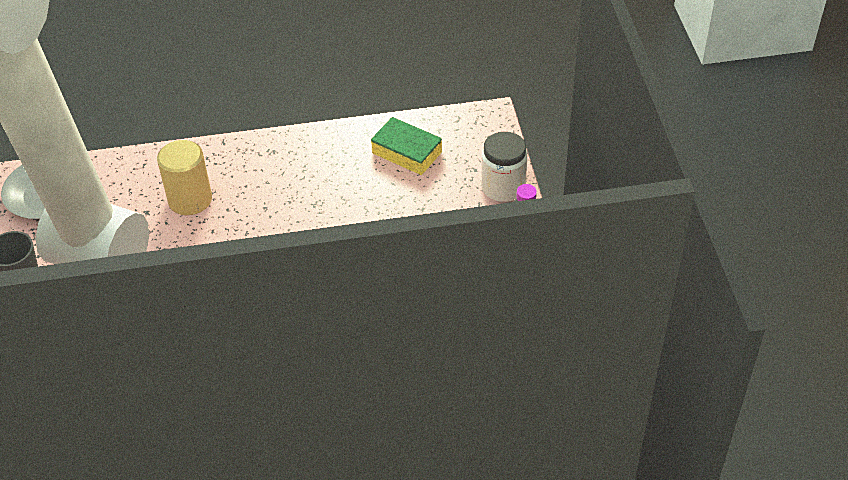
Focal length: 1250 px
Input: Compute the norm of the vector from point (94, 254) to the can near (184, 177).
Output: Approximately 0.29 metres.
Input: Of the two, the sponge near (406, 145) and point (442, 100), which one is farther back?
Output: Looks like point (442, 100).
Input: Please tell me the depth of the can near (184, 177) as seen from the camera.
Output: Around 2.01 metres.
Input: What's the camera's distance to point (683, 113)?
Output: 3.24 metres or so.
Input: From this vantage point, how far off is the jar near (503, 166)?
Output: Close to 2.02 metres.
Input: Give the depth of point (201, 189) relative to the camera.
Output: It's roughly 2.05 metres from the lens.
